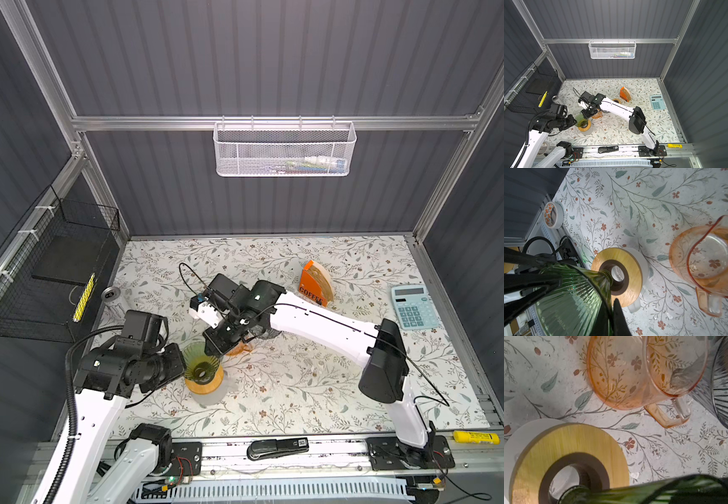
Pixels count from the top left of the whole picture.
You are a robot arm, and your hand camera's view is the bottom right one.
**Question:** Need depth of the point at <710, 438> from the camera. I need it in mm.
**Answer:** About 413 millimeters

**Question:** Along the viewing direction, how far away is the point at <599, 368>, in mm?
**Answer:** About 282 millimeters

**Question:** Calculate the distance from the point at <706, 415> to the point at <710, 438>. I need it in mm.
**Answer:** About 38 millimeters

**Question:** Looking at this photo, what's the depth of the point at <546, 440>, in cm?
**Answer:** About 15.7 centimeters

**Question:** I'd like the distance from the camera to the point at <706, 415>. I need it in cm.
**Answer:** About 40.1 centimeters

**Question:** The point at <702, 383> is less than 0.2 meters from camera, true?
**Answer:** No

